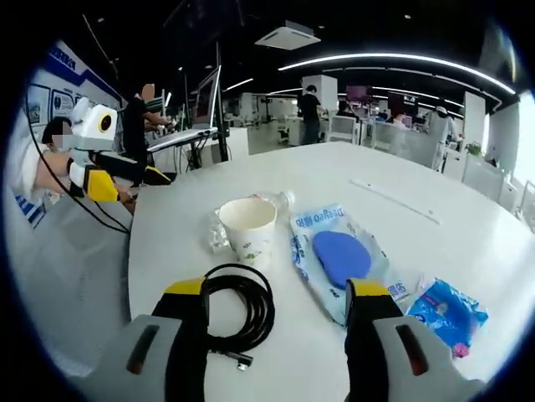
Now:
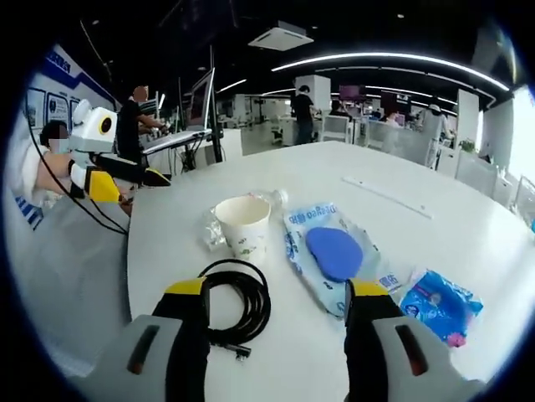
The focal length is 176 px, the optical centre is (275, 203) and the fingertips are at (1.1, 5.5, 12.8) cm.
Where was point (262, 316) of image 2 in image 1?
[266, 323]
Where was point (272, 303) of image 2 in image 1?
[277, 310]
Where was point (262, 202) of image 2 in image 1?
[269, 205]
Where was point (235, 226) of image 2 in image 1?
[240, 230]
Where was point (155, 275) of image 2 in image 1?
[156, 276]
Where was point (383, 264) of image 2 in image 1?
[391, 271]
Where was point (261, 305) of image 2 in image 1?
[264, 312]
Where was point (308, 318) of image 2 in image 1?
[314, 327]
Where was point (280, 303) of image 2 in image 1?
[285, 311]
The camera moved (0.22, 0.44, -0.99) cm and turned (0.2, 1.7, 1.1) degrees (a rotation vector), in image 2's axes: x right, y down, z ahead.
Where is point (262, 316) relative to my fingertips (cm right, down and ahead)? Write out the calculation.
Same point in image 1: (266, 323)
Lens distortion: too large to triangulate
Depth by eye: about 15.7 cm
Right of the camera: about -1.4 cm
Down from the camera: about 11.8 cm
Offset = (right, down, depth) - fingertips = (-1.4, 11.8, 15.7) - (1.1, 5.5, 12.8) = (-2.5, 6.3, 2.9) cm
Between the fingers? no
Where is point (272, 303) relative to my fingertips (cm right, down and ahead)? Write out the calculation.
Same point in image 1: (277, 310)
Lens distortion: too large to triangulate
Depth by eye: about 18.3 cm
Right of the camera: about -0.3 cm
Down from the camera: about 11.7 cm
Offset = (right, down, depth) - fingertips = (-0.3, 11.7, 18.3) - (1.1, 5.5, 12.8) = (-1.4, 6.2, 5.5) cm
Between the fingers? no
